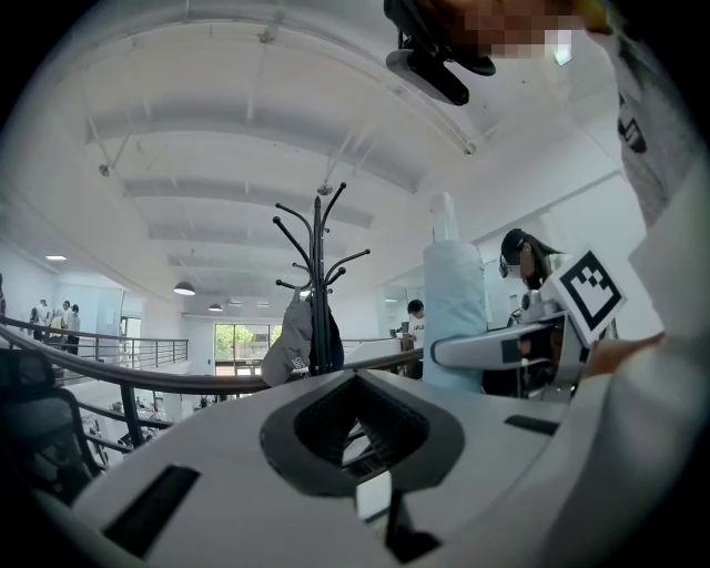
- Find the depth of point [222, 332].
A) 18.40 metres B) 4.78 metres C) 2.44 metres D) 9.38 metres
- B
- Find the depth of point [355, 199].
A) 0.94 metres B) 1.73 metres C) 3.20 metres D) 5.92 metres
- C
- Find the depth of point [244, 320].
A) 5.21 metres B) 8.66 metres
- A
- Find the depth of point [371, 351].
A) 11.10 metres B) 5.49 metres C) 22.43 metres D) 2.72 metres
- D
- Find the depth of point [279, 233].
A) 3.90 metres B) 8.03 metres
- A
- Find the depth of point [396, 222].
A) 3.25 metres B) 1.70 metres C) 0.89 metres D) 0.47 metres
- A
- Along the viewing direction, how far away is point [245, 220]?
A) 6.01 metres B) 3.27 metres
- B
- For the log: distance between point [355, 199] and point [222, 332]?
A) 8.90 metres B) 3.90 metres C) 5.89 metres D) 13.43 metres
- C
